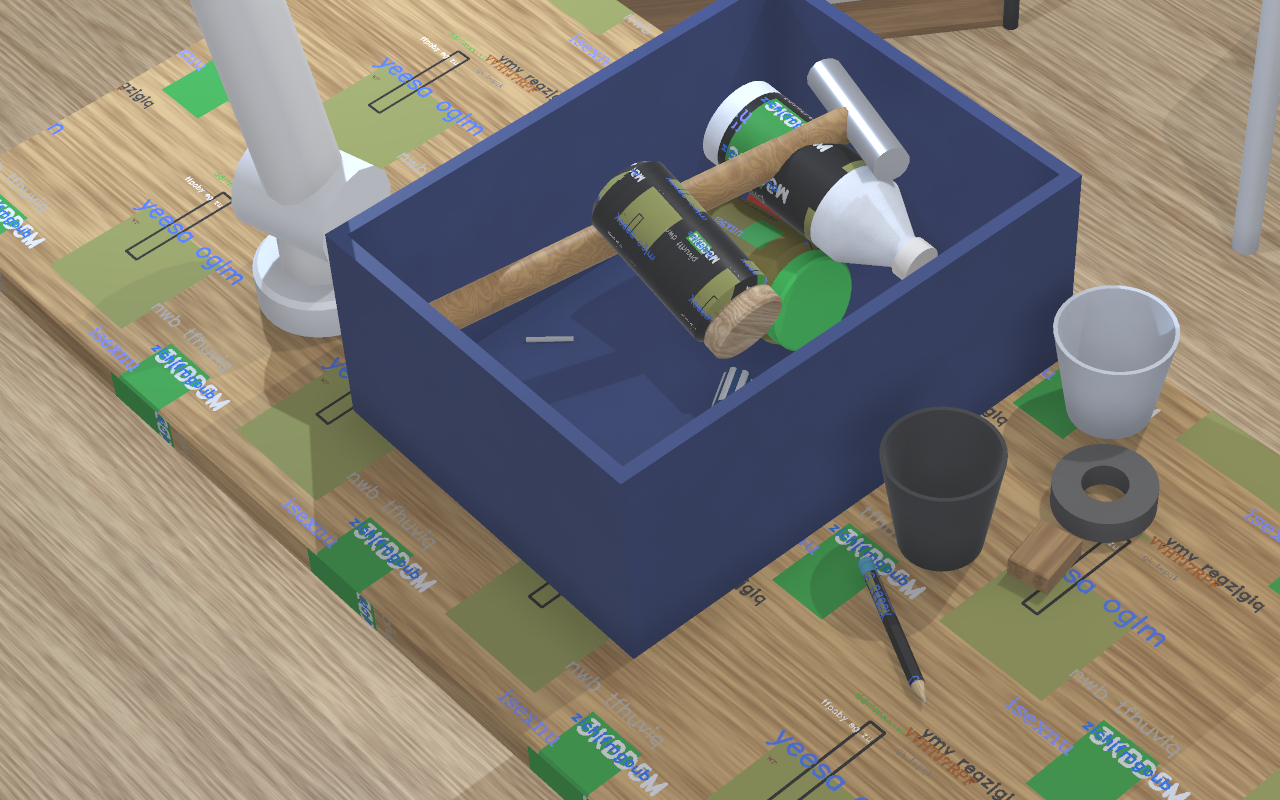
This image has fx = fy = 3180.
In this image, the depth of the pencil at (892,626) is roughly 2.05 metres.
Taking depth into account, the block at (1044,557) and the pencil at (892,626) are 0.11 metres apart.
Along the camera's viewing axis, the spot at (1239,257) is 3.32 metres out.
